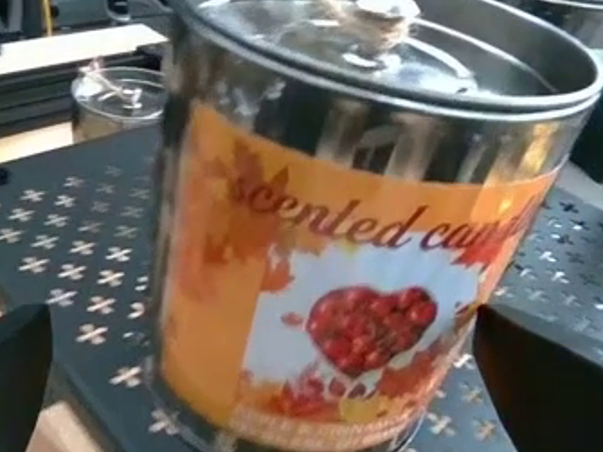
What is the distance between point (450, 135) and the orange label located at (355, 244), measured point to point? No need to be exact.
Close to 2 centimetres.
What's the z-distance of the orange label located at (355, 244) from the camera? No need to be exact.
The orange label located at (355, 244) sits about 9 centimetres away.
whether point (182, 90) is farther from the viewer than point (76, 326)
no
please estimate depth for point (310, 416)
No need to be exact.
Point (310, 416) sits about 11 centimetres away.
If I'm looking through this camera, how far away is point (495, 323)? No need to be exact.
Looks like 11 centimetres.
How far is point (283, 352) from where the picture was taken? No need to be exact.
Somewhere near 10 centimetres.
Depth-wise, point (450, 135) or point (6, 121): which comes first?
Point (450, 135) is nearer the lens.
